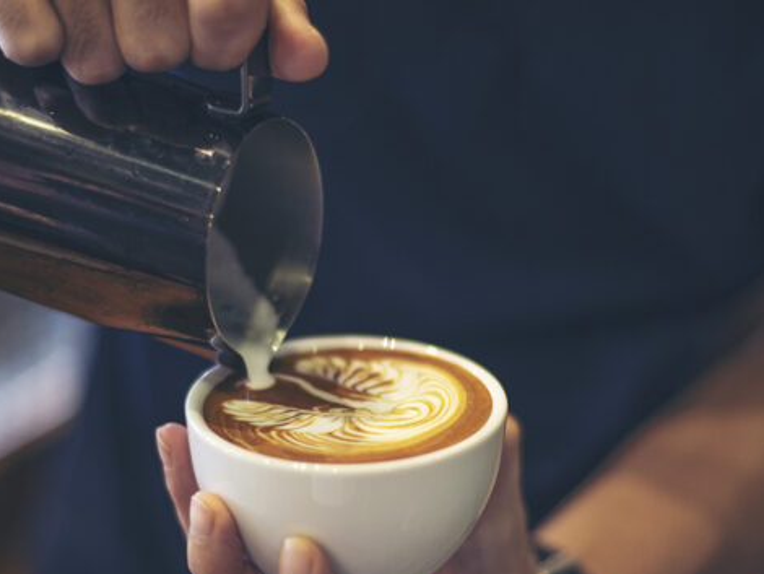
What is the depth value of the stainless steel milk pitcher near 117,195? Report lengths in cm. 35 cm
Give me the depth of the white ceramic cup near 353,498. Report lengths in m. 0.34 m
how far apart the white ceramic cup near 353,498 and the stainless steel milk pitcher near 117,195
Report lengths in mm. 111 mm
